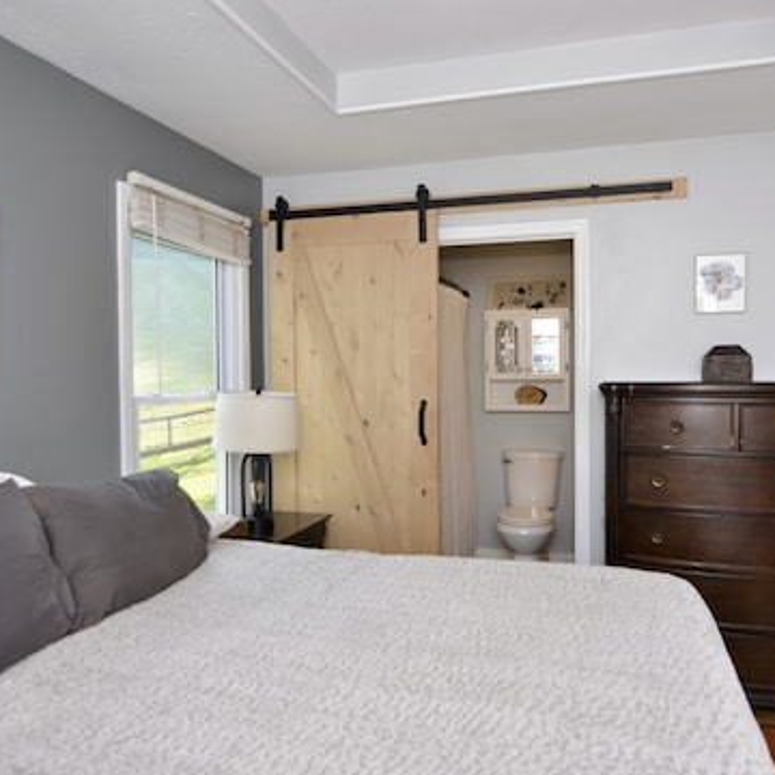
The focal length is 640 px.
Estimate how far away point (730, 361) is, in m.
2.873
